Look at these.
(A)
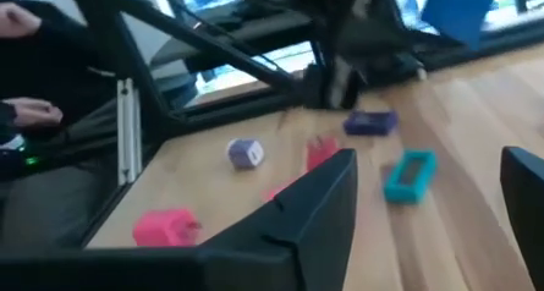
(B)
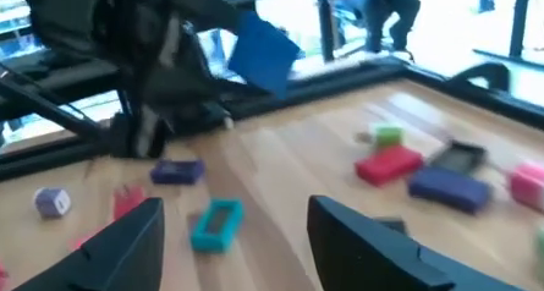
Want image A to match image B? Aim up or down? Up.
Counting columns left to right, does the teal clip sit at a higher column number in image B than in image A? No.
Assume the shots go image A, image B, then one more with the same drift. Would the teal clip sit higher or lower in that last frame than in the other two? Lower.
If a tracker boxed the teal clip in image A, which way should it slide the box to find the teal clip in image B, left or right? Left.
